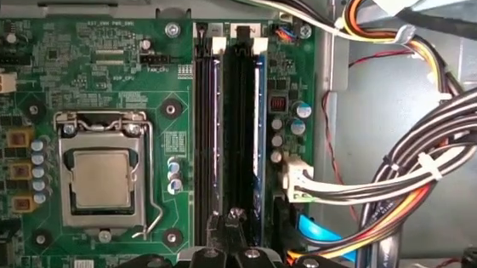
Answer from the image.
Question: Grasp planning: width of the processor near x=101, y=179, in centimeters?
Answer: 3.3 centimeters

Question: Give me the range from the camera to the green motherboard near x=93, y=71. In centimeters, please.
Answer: 18.5 centimeters

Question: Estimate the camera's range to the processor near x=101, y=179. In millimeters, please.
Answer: 185 millimeters

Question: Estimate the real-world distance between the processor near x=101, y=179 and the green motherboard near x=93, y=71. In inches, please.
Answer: 2.4 inches

